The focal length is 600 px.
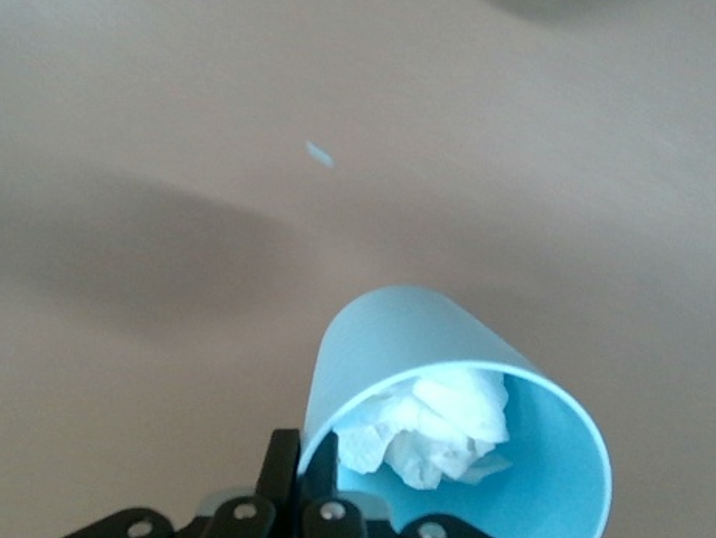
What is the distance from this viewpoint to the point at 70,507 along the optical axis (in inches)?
13.10

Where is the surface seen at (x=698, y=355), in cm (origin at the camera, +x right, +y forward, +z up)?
(20.1, 35.8, -5.1)

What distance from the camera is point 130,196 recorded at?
28.9 cm

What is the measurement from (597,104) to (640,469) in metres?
0.225

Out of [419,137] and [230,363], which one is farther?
[230,363]

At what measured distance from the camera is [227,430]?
33.2 cm

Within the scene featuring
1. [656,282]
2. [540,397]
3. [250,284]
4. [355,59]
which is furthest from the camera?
[656,282]

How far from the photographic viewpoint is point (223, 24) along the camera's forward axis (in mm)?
273

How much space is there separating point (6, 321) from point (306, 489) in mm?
236

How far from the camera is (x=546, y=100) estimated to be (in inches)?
11.92

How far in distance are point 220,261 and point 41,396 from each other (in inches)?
4.76

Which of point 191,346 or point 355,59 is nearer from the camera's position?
point 355,59

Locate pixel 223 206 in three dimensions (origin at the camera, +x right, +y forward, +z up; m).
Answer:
(-0.067, 0.297, 0.031)

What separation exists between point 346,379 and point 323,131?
0.537ft

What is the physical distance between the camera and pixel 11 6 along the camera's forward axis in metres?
0.259

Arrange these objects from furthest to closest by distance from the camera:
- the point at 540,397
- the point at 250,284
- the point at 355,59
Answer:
the point at 250,284, the point at 355,59, the point at 540,397

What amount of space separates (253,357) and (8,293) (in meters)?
0.127

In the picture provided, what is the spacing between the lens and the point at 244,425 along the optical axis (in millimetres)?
332

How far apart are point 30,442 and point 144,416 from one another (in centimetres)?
6.3

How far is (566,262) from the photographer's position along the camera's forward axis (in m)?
0.330

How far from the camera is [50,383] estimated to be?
311 mm

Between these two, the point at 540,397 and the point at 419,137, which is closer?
the point at 540,397

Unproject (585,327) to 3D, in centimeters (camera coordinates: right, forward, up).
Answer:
(12.8, 34.3, -3.3)
